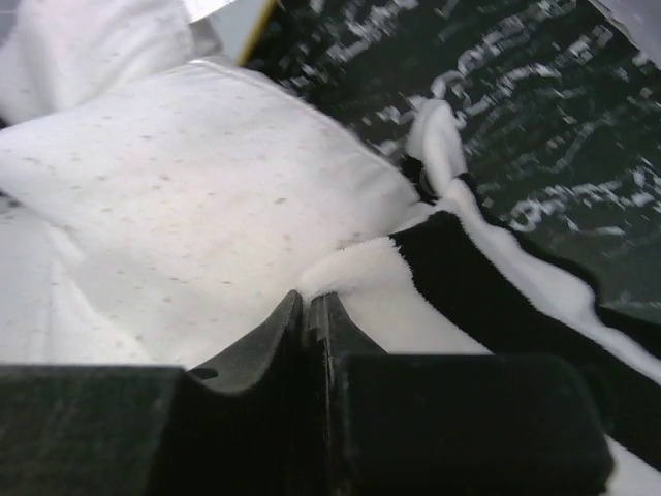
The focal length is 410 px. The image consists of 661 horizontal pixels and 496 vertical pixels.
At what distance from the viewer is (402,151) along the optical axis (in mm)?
445

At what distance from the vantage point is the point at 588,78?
0.399 metres

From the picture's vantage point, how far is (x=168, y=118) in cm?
18.4

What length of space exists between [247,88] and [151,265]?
0.102 m

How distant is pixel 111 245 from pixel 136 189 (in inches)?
1.00

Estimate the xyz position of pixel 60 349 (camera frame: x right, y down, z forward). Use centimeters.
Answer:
(-12.3, 4.5, 18.3)

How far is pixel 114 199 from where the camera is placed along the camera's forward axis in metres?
0.165

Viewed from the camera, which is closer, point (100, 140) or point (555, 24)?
point (100, 140)

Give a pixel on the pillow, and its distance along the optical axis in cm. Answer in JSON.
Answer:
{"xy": [176, 206], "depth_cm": 16.9}

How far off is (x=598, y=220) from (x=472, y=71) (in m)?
0.204

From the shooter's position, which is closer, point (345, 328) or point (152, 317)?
point (345, 328)

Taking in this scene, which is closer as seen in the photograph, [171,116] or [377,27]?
[171,116]

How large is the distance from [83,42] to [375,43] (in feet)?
1.222

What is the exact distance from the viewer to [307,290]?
0.140m

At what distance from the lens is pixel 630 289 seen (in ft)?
1.130

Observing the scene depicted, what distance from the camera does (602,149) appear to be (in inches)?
14.92

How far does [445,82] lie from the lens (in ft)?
1.471

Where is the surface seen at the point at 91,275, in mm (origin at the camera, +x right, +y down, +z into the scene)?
(-104, 10, 175)
